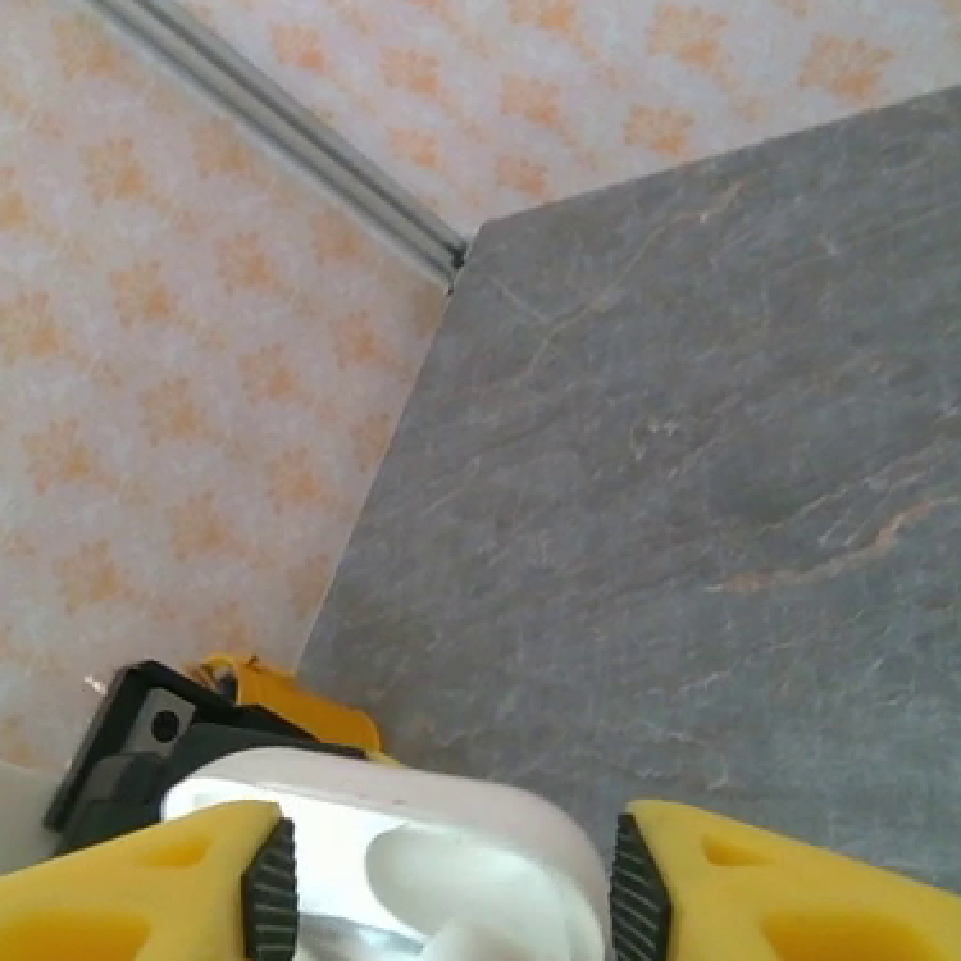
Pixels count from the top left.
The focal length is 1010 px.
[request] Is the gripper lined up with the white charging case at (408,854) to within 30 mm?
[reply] yes
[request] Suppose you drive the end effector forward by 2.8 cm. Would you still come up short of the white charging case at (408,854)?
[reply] no
